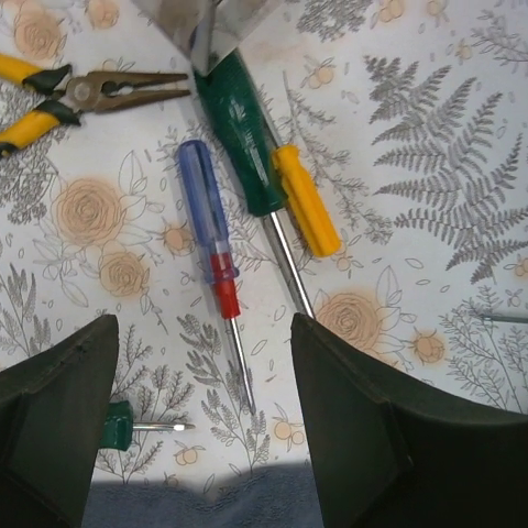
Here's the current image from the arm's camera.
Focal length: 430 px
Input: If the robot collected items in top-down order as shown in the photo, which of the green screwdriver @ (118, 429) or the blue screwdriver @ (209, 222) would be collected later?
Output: the green screwdriver
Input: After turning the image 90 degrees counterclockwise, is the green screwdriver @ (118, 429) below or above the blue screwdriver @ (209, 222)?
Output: below
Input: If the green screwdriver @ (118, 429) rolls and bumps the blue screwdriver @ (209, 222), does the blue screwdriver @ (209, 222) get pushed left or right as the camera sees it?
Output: right
